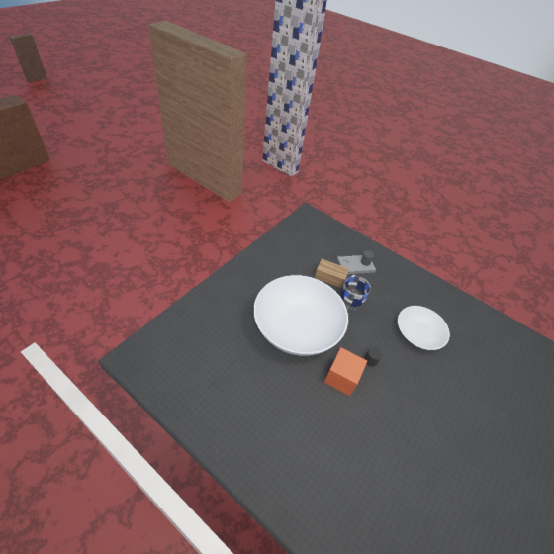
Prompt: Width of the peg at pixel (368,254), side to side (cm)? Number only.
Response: 2.4

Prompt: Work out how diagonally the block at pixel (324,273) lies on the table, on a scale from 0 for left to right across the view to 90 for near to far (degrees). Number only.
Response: 22

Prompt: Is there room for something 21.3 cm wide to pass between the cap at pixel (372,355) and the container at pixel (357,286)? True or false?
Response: false

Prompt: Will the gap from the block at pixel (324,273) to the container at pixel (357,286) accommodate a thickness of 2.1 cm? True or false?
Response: false

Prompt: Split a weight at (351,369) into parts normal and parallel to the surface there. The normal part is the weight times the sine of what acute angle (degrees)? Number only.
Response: 90

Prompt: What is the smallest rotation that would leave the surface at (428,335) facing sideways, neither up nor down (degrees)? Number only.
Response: 87

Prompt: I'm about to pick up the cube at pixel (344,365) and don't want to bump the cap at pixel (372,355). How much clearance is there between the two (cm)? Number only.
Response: 2.6

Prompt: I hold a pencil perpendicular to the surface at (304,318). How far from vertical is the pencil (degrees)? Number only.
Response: 1

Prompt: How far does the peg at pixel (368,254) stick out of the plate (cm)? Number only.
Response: 2.6

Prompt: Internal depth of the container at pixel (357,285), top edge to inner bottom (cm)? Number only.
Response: 4.8

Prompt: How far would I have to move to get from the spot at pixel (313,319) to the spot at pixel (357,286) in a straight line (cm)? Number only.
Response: 12.8

